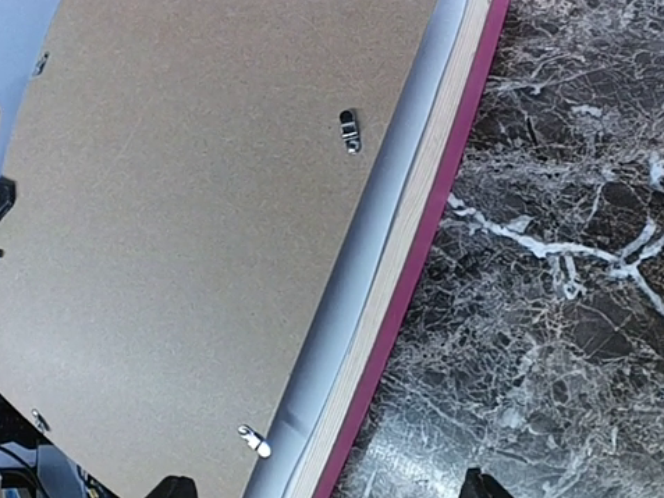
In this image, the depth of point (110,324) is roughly 292 mm.
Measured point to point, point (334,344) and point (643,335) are 170 mm apart.
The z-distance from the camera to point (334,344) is 277 mm.
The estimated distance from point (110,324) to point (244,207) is 126 mm.
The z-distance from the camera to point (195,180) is 272 mm.
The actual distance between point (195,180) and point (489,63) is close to 182 mm.
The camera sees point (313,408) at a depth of 280 mm.
